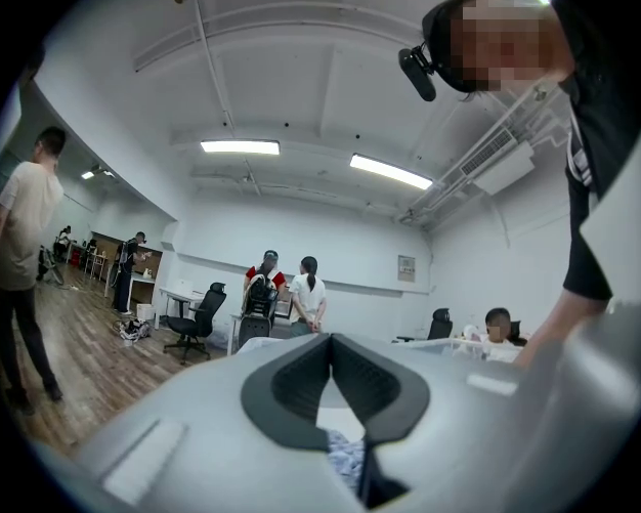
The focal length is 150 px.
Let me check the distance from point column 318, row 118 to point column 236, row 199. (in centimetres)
220 centimetres
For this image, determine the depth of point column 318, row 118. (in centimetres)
165 centimetres
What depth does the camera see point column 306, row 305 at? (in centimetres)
140 centimetres
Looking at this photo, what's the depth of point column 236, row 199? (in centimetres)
286 centimetres
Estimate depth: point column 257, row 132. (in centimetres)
181 centimetres
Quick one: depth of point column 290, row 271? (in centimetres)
267 centimetres
